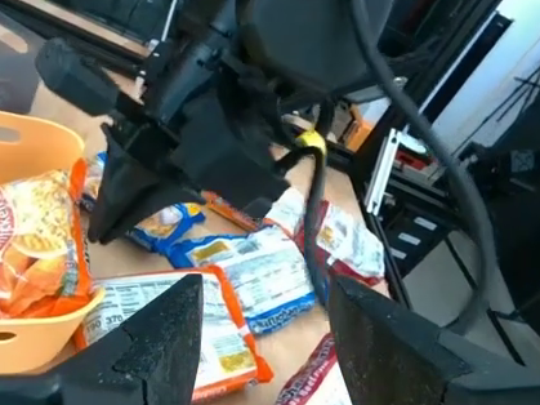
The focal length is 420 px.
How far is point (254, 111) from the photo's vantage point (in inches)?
10.13

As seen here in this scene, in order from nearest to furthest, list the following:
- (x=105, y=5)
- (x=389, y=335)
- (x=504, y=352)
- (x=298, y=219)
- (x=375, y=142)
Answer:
(x=389, y=335)
(x=298, y=219)
(x=375, y=142)
(x=504, y=352)
(x=105, y=5)

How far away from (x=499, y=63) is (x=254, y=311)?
10.401 feet

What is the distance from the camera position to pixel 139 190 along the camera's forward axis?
0.861ft

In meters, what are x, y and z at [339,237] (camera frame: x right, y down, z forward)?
(0.082, 0.043, 0.516)

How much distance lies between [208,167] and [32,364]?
0.178 m

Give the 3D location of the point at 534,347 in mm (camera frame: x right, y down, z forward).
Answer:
(1450, 803, 2426)

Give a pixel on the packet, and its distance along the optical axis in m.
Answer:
[3,244], 0.257 m

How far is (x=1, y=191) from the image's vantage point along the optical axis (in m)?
0.284

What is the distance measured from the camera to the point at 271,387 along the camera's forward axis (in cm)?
35.4

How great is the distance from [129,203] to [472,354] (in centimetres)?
23.9

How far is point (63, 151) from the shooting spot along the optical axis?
0.349 meters

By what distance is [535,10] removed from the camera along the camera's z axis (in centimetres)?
276.9

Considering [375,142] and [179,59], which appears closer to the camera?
[179,59]

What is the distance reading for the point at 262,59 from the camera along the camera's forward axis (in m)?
0.192

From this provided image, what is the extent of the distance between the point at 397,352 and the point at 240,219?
17.00 inches

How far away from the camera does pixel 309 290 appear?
425 millimetres

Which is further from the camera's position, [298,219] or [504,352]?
[504,352]
